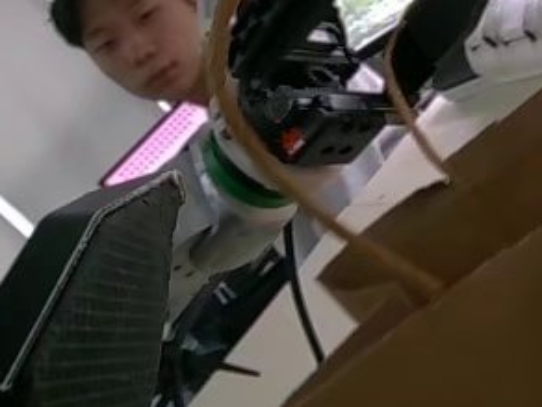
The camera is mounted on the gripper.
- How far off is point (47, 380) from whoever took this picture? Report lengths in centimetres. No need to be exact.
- 7cm
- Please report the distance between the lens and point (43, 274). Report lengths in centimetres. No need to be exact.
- 8cm
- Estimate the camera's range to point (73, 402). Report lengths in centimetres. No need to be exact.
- 7cm
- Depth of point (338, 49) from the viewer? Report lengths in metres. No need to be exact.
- 0.35m
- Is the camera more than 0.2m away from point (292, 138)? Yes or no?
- yes
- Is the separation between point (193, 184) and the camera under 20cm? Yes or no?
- no
